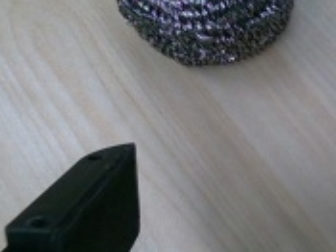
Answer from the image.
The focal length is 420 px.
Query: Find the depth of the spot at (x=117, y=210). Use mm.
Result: 86 mm
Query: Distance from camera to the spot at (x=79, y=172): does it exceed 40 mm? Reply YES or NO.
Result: YES
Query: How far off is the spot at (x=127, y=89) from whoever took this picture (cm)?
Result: 15.6 cm
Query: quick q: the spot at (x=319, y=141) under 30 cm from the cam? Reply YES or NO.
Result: YES
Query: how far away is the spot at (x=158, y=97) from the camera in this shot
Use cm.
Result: 15.2 cm
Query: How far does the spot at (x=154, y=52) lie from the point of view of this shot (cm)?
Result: 15.6 cm
